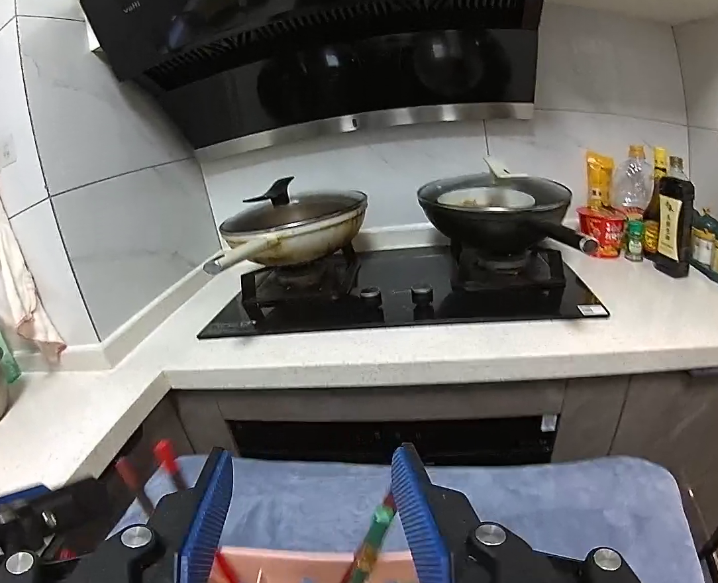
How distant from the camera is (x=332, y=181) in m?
1.086

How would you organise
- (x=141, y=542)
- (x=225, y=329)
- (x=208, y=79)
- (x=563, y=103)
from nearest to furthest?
1. (x=141, y=542)
2. (x=225, y=329)
3. (x=208, y=79)
4. (x=563, y=103)

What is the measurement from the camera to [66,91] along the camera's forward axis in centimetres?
58.7

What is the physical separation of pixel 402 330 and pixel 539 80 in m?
0.781

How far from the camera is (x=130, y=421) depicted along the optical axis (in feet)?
1.791

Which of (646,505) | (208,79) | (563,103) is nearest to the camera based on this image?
(646,505)

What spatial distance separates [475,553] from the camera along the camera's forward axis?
71 millimetres

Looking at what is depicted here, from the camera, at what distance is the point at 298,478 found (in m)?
0.457

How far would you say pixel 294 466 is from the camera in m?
0.480

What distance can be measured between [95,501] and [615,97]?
1271 millimetres

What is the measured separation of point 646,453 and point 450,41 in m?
0.906

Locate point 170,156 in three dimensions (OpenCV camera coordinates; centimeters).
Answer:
(-47.5, -37.1, 95.4)

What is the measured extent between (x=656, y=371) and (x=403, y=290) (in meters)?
0.496

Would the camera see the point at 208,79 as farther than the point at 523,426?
Yes

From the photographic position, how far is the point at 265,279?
3.030ft

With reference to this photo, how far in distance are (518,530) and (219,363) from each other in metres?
0.515

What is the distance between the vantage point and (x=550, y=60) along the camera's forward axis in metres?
0.870

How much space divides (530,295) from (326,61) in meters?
0.653

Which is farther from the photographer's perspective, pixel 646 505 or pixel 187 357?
pixel 187 357

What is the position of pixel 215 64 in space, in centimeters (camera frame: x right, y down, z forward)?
(-30.5, -53.5, 79.9)

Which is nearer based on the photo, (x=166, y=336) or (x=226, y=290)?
(x=166, y=336)

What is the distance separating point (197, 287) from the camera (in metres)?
1.017

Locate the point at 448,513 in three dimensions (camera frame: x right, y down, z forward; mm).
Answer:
(23, 52, 86)
